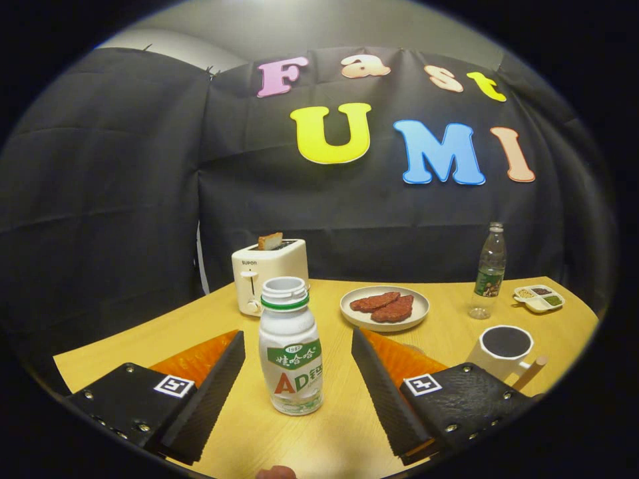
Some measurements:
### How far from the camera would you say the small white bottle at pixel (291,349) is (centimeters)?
Around 14.7 cm.

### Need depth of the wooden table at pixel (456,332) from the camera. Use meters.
Around 0.312 m.

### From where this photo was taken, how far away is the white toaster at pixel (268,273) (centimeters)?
Around 42.2 cm.

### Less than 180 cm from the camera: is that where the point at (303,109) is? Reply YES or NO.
YES.

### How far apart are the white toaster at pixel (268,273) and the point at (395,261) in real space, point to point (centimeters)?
Around 46.8 cm.

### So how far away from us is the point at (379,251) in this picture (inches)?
Around 28.6 in.

